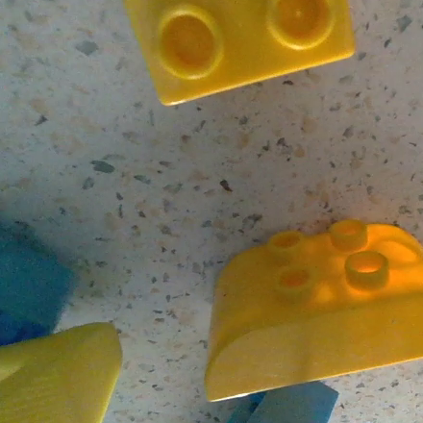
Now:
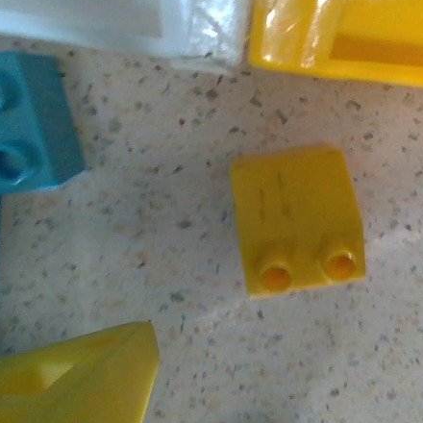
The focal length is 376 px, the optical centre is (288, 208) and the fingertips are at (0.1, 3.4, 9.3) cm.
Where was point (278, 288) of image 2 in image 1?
[201, 66]
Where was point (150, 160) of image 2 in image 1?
out of view
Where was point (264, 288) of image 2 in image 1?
[178, 70]
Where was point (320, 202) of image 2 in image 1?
out of view
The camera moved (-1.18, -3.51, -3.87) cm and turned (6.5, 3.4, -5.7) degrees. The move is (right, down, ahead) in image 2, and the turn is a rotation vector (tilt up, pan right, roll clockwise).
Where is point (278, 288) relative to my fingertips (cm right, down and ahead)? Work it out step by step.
Same point in image 1: (201, 66)
Lens distortion: small
Without the rotation = (201, 66) rotated by (-6.5, -3.4, 5.7) degrees = (193, 103)
Parallax in y = 103 − 288 = -185 px
Pixels from centre = 103 − 208 = -105 px
Depth = (focal length × move down − pixels from centre × move ahead) / parallax = (376 × (-3.51) − (-105) × (-3.87)) / (-185) = (-1319.76 − 406.35) / (-185) = -1726.11 / (-185) = 9.3 cm
Right of the camera = (x − centre x) × depth / focal length = (278 − 288) × 9.3 / 376 = -0.2 cm
Down from the camera = (y − centre y) × depth / focal length = (288 − 208) × 9.3 / 376 = 2.0 cm
From the fingertips = (right, down, depth) − fingertips = (-0.2, 2.0, 9.3) − (0.1, 3.4, 9.3) = (-0.3, -1.4, 0.0) cm
Would the fingertips close on that exact spot? maybe
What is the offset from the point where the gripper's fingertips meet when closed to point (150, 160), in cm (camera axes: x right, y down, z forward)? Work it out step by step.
Same point in image 1: out of view, so can't triangulate
Depth ≈ 11.0 cm
Right of the camera = (x − centre x) × depth / focal length = (150 − 288) × 11.0 / 376 = -4.0 cm
Down from the camera = (y − centre y) × depth / focal length = (160 − 208) × 11.0 / 376 = -1.4 cm
From the fingertips = (right, down, depth) − fingertips = (-4.0, -1.4, 11.0) − (0.1, 3.4, 9.3) = (-4.1, -4.8, 1.7) cm
Would the fingertips close on that exact spot? no
